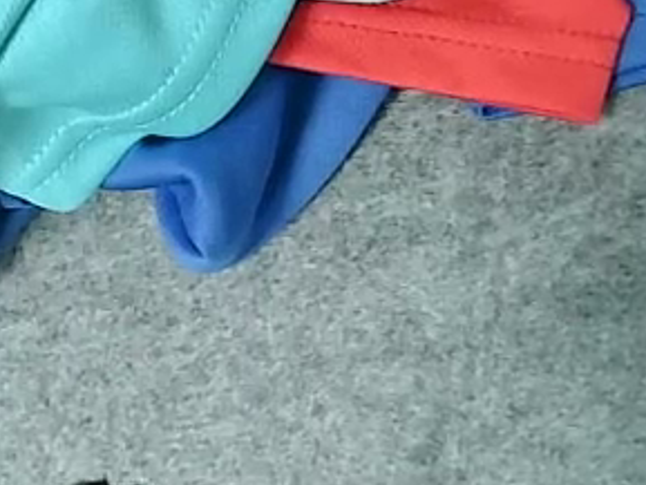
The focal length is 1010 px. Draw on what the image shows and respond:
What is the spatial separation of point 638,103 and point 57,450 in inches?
6.49

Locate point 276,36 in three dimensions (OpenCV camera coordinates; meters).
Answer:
(-0.010, -0.042, 0.211)

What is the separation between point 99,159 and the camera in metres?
0.224

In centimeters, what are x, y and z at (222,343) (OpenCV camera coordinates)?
(-2.5, 2.5, 25.4)

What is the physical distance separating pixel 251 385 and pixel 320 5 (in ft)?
0.301

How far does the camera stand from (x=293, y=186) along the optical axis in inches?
9.60

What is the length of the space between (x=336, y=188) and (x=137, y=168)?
52mm

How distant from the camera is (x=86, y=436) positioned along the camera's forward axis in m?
0.261

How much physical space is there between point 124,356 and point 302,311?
0.051 m

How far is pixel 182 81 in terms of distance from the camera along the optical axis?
20.4 cm

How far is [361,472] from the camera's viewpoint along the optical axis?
0.788 ft

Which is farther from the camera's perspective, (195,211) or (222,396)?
(222,396)

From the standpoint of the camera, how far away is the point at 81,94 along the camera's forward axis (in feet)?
0.658

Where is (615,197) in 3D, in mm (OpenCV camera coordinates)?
(62, -9, 233)

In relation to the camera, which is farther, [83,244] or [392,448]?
[83,244]

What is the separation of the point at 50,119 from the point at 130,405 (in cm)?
8.4

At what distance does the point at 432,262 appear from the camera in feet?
0.794

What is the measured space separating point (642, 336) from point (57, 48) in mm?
136

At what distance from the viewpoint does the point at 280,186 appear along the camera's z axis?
24.2 centimetres

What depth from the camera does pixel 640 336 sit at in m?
0.228

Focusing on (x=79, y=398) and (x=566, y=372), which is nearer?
(x=566, y=372)
